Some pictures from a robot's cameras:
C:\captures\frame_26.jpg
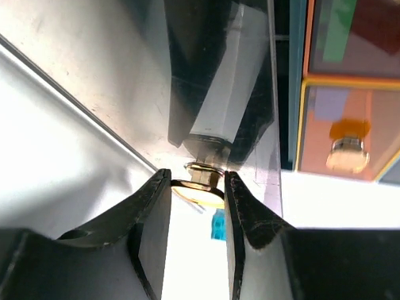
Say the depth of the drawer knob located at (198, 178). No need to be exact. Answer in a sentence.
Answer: The drawer knob located at (198, 178) appears at a camera distance of 6 in.
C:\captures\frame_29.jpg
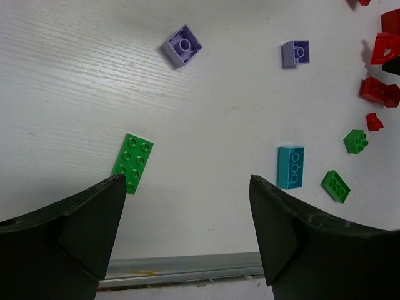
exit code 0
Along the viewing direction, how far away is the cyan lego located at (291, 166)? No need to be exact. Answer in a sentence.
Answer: The range from the camera to the cyan lego located at (291, 166) is 14 in.
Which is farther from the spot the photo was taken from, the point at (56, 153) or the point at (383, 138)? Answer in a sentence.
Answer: Of the point at (56, 153) and the point at (383, 138), the more remote from the camera is the point at (383, 138).
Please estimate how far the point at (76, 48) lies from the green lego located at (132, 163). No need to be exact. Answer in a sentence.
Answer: Measured point to point, the point at (76, 48) and the green lego located at (132, 163) are 5 in apart.
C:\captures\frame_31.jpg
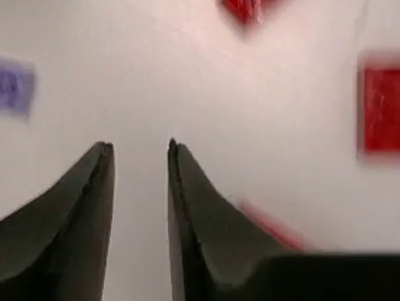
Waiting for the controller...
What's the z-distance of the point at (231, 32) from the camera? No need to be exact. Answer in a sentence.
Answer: From where the picture was taken, the point at (231, 32) is about 15 in away.
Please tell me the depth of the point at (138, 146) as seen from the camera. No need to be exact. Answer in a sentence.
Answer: Along the camera's viewing axis, the point at (138, 146) is 16 in out.
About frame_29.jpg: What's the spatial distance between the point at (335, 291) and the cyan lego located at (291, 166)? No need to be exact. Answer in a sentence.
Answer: The distance from the point at (335, 291) to the cyan lego located at (291, 166) is 13 in.
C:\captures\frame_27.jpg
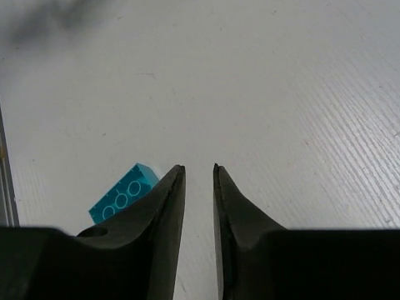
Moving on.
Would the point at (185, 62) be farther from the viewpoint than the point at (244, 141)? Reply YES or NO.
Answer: YES
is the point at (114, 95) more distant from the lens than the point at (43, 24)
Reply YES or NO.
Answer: NO
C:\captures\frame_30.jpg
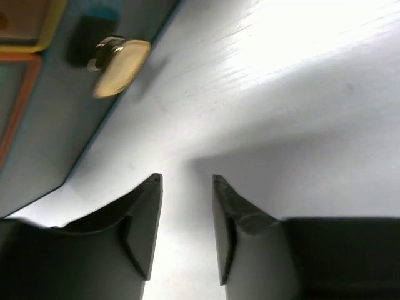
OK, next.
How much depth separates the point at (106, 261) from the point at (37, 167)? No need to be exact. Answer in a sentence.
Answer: The point at (37, 167) is farther from the camera than the point at (106, 261) by 5 in.
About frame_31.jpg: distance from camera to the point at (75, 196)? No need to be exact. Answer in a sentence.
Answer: Relative to the camera, the point at (75, 196) sits at a depth of 4 in.
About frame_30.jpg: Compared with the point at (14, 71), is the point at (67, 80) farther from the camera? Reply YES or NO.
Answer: YES
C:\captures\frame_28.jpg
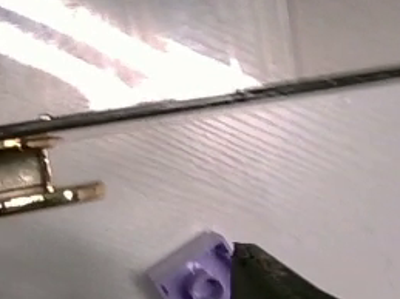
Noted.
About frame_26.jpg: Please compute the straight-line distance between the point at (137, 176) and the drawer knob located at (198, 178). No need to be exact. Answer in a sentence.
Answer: The estimated distance from the drawer knob located at (198, 178) to the point at (137, 176) is 2 in.
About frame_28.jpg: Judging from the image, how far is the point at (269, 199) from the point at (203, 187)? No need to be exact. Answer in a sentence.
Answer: The actual distance between the point at (269, 199) and the point at (203, 187) is close to 1 in.
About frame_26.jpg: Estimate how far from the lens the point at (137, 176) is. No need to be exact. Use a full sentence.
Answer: The distance from the camera to the point at (137, 176) comes out to 7 in.
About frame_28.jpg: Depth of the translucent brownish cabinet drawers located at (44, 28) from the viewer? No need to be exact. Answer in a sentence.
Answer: In camera coordinates, the translucent brownish cabinet drawers located at (44, 28) have a depth of 9 in.
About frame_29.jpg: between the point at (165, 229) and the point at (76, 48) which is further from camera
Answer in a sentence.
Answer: Given the point at (165, 229) and the point at (76, 48), the farther one from the lens is the point at (165, 229).
